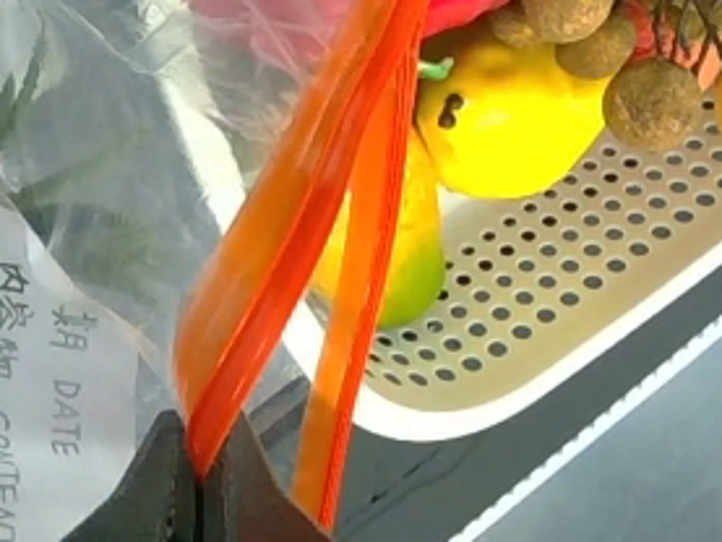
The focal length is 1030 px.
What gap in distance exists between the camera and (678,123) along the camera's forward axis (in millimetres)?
320

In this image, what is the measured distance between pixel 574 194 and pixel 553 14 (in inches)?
5.50

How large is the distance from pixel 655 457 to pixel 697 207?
209 millimetres

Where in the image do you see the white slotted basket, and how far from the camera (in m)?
[590,327], 0.381 m

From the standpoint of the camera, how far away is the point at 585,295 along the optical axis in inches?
15.40

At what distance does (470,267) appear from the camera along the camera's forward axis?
41.4 cm

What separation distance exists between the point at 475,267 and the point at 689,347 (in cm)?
19.1

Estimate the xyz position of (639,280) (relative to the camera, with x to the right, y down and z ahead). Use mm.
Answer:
(100, 4, 392)

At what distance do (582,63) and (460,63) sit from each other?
3.6cm

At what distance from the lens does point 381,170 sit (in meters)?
0.145

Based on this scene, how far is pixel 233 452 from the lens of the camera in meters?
0.126

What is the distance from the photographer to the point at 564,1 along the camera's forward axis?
298 mm

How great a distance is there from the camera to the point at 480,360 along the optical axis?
14.90 inches

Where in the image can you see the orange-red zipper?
[316, 194]

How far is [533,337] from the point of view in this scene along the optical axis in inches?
15.09

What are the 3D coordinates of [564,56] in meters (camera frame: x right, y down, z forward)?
(0.060, -0.065, 0.323)
